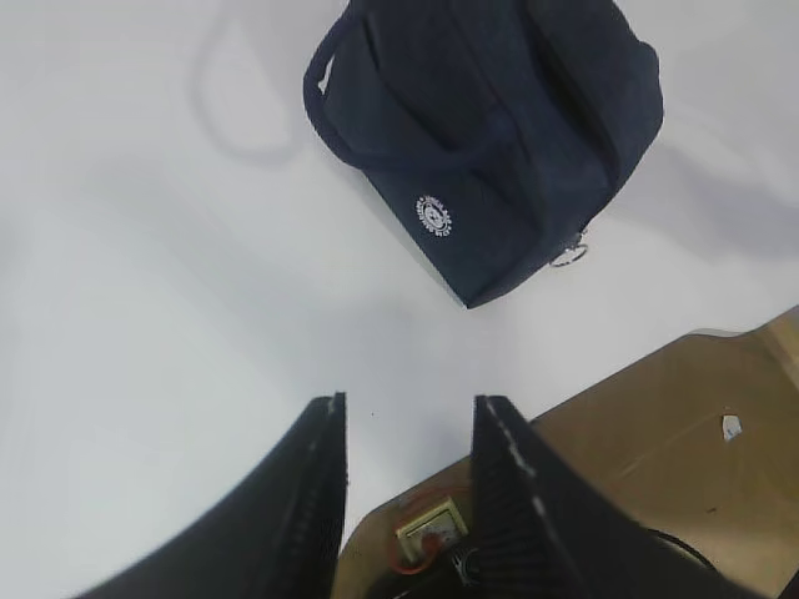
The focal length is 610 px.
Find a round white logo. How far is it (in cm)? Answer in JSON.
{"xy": [431, 211], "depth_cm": 45.0}
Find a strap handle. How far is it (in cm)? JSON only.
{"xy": [497, 131], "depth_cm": 34.4}
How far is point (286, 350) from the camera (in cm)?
47.0
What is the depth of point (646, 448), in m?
1.281
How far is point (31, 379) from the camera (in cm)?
43.4
